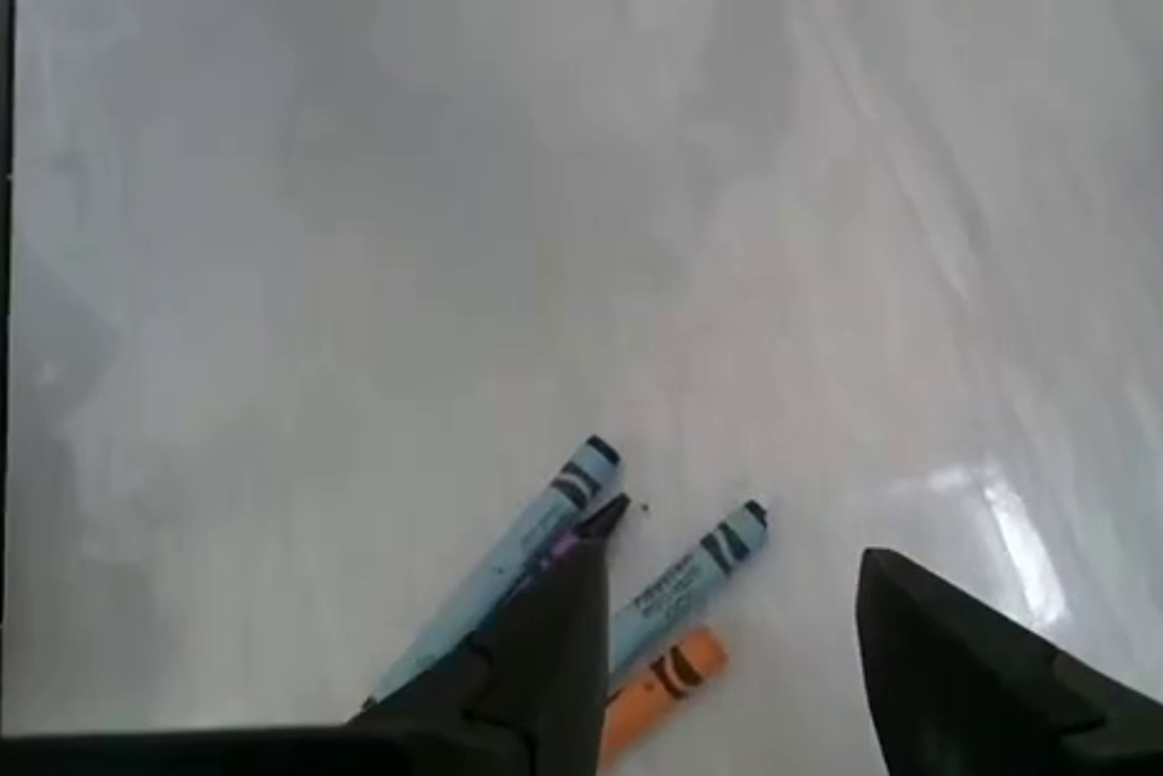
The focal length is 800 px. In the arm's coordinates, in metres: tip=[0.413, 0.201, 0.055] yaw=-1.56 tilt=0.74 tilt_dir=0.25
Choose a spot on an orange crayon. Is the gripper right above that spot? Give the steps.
Orange crayon: at (688, 663)
Where the gripper would land: (767, 630)
Gap right in the image ≈ -0.015 m
Gap up in the image ≈ -0.007 m
Image right, in the arm's axes = (cos(yaw), sin(yaw)) = (cos(-1.56), sin(-1.56)) = (0.011, -1.000)
Image up, in the arm's axes = (-sin(yaw), cos(yaw)) = (1.000, 0.011)
Move = gap right * image right + gap up * image up = -0.015 * (0.011, -1.000) + (-0.007) * (1.000, 0.011) = (-0.007, 0.015) m
Target = tip + move = (0.413, 0.201) + (-0.007, 0.015) = (0.406, 0.216) m
Distance to move = sqrt((-0.007)^2 + 0.015^2) = 0.017 m
Lined up (within 0.02 m)? 0.017 < 0.02, so yes
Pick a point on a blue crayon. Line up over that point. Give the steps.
Blue crayon: at (590, 469)
Where the gripper would land: (767, 630)
Gap right in the image ≈ -0.035 m
Gap up in the image ≈ 0.032 m
Image right, in the arm's axes = (cos(yaw), sin(yaw)) = (cos(-1.56), sin(-1.56)) = (0.011, -1.000)
Image up, in the arm's axes = (-sin(yaw), cos(yaw)) = (1.000, 0.011)
Move = gap right * image right + gap up * image up = -0.035 * (0.011, -1.000) + 0.032 * (1.000, 0.011) = (0.032, 0.035) m
Target = tip + move = (0.413, 0.201) + (0.032, 0.035) = (0.445, 0.236) m
Distance to move = sqrt(0.032^2 + 0.035^2) = 0.047 m
Already lined up (within 0.02 m)? 0.047 >= 0.02, so no
